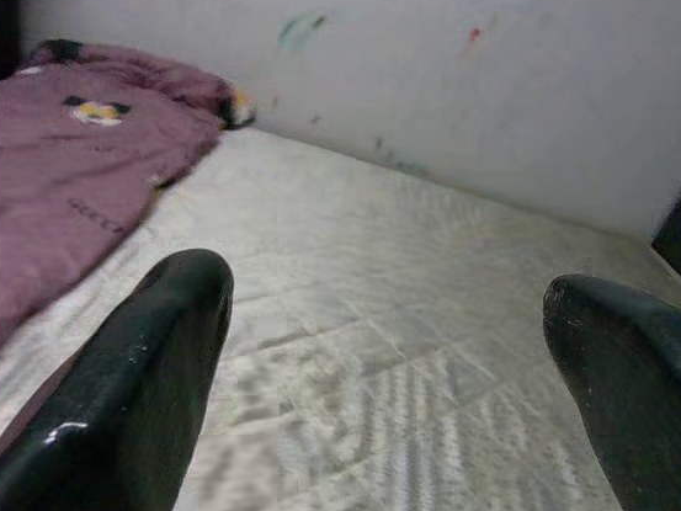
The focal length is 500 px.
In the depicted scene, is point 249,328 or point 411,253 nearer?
point 249,328

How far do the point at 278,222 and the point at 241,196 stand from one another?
104 millimetres

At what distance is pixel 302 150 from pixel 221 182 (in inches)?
13.02

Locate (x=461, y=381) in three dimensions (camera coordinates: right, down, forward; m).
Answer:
(0.165, 0.172, 0.677)

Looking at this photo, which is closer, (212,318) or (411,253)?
(212,318)

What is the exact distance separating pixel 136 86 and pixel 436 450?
42.19 inches

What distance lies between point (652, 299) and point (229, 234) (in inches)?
31.29

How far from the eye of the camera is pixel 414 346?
0.71 m

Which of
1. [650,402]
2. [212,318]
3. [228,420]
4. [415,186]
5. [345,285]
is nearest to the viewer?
[650,402]

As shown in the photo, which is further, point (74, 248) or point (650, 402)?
point (74, 248)

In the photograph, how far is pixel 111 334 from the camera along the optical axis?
0.07 metres

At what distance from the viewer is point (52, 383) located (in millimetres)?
63

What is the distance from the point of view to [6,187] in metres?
0.74

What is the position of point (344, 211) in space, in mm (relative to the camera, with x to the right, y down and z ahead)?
(7, -91, 1027)

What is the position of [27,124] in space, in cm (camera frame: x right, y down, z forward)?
(-56.9, -23.8, 92.3)

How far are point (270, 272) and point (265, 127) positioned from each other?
68.5 cm

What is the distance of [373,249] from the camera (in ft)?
3.04

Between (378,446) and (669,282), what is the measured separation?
100.8 cm

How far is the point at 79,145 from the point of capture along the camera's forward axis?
911mm

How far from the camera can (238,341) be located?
0.63 m

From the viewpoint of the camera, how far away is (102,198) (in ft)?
2.57

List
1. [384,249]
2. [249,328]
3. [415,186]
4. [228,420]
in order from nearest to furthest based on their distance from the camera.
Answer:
1. [228,420]
2. [249,328]
3. [384,249]
4. [415,186]

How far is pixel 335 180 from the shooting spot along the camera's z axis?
3.800 feet
